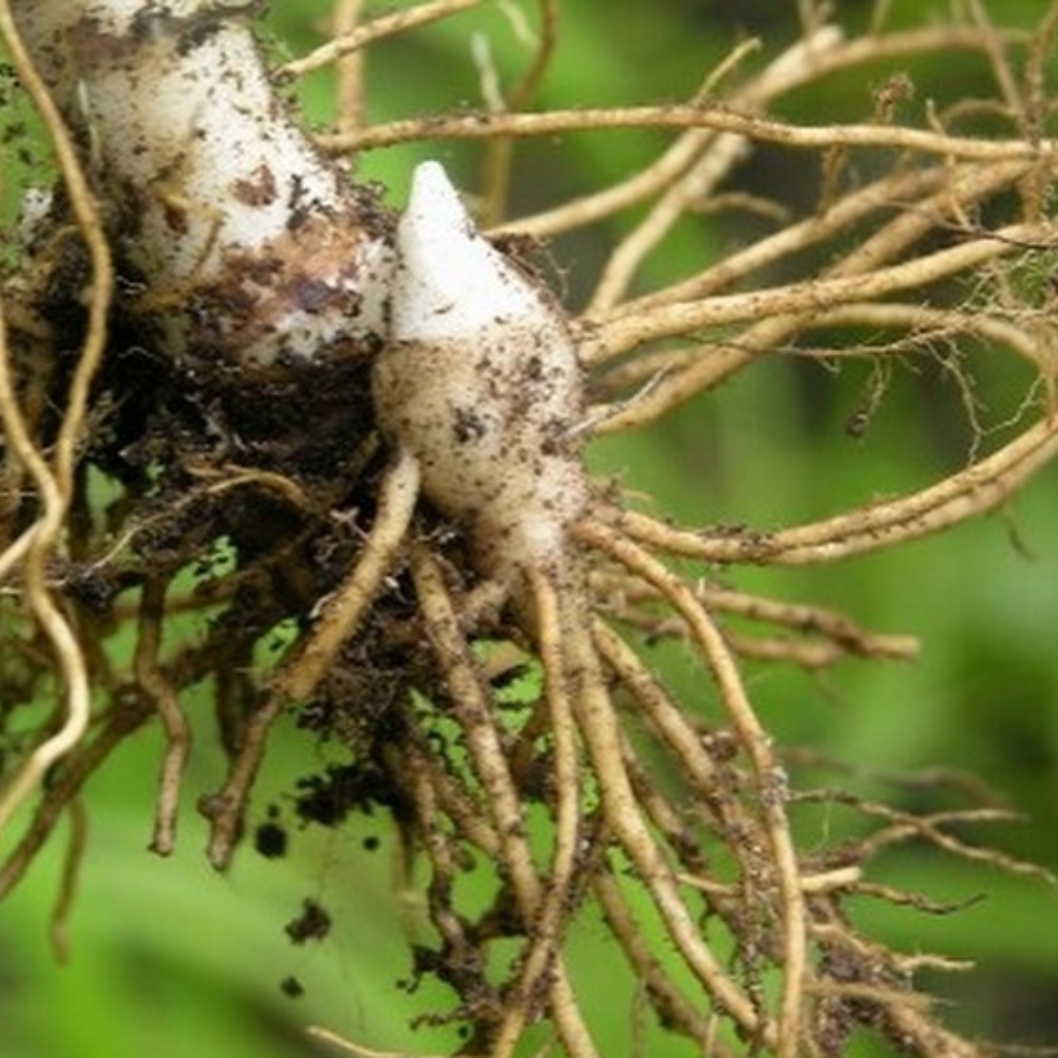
- I want to know how far the white tuber at x=480, y=385 is from the camera. (Unit: inches) Leave out the unit.
= 11.3
- Q: distance between the tuber tip at x=450, y=268 and the white tuber at x=480, y=385, in inches? Leave out the unit.
= 0.4
- the tuber tip further than 17 in from cam
Answer yes or no.
= no
- What distance is pixel x=220, y=554 from the camera at, in inches? Leave out the unit.
= 11.9
- Under 5 in from the camera, pixel x=556, y=711? Answer yes or no.
= no
- How far from the camera would you say pixel x=569, y=446 is, in inches? Leave out the unit.
= 11.5
